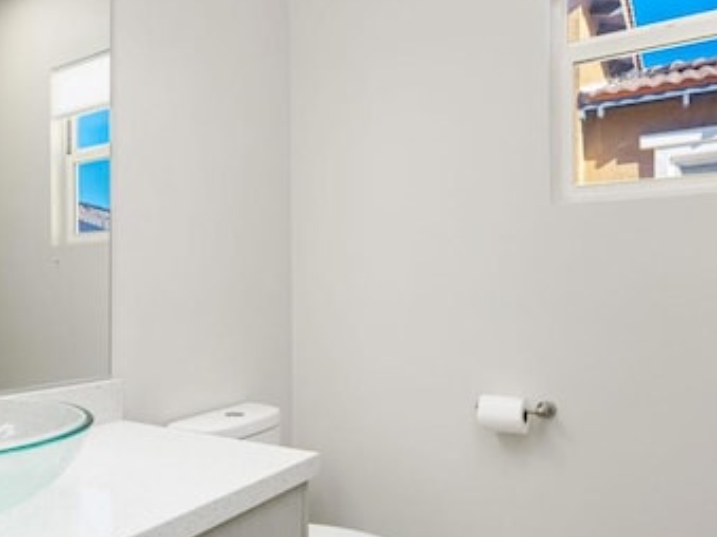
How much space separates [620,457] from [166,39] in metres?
1.62

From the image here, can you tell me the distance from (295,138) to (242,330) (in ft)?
2.33

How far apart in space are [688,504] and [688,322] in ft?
1.46

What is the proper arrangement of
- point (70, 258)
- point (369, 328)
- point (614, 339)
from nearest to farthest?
point (70, 258), point (614, 339), point (369, 328)

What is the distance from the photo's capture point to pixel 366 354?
2126mm

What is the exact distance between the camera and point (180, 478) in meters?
1.06

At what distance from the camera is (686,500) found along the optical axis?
170 cm

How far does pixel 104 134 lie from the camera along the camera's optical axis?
1544 mm

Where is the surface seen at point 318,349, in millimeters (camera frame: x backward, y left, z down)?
(-2224, 142, 278)

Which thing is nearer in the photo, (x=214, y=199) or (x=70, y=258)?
(x=70, y=258)

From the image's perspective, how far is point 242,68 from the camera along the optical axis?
2.04 metres

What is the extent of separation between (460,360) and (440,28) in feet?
3.20

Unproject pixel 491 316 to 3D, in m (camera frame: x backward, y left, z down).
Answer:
(-1.92, -0.37, 0.14)

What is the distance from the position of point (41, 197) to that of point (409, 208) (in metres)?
1.08

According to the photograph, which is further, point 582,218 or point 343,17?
point 343,17

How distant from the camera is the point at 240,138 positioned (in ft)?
6.66

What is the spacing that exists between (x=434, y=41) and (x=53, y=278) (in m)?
1.29

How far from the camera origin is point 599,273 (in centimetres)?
180

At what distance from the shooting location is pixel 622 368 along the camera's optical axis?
1768mm

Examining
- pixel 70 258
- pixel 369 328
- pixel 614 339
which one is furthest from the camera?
pixel 369 328

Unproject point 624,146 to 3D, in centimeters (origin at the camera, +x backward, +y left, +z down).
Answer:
(-189, -70, -32)

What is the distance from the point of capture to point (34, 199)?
1.40 metres
